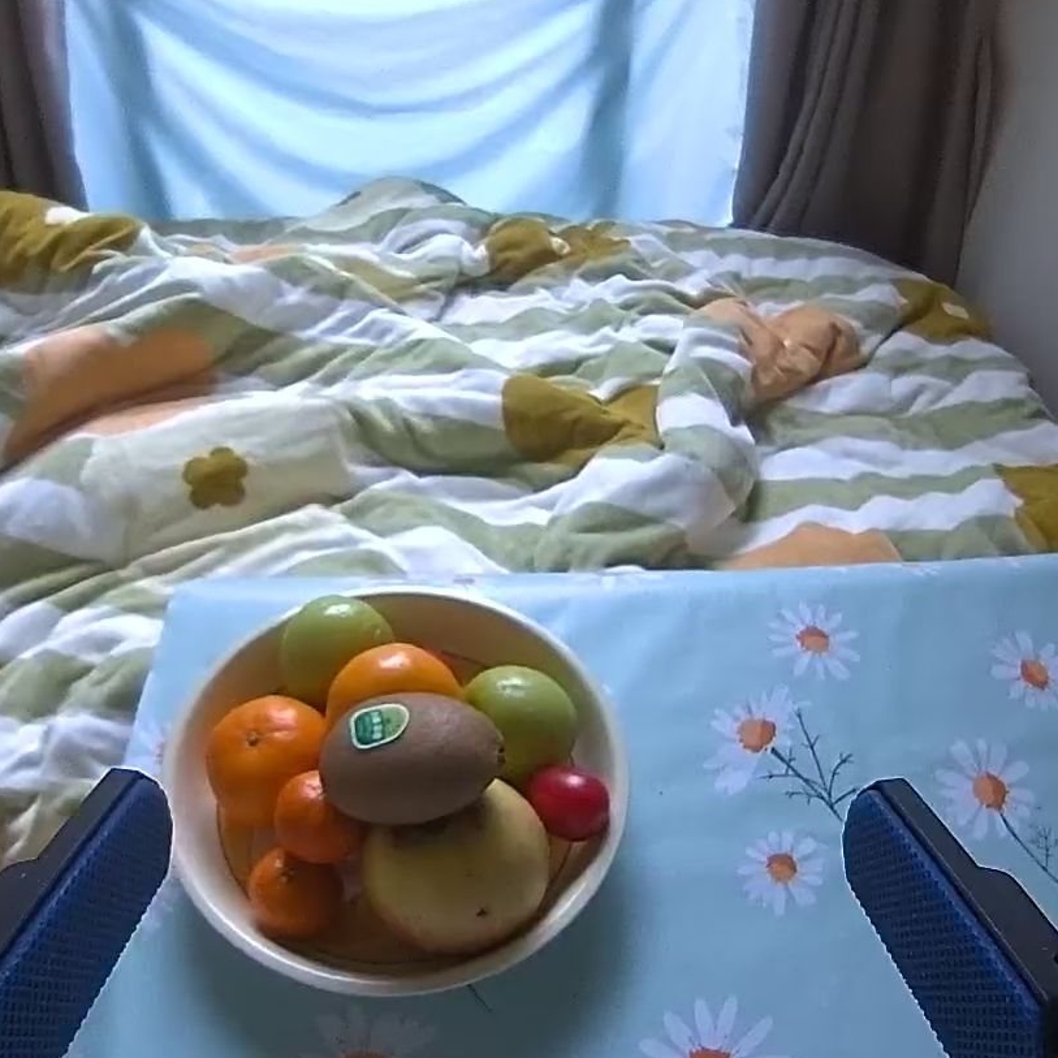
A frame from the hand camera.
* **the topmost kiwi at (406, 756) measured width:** 2.5 inches.
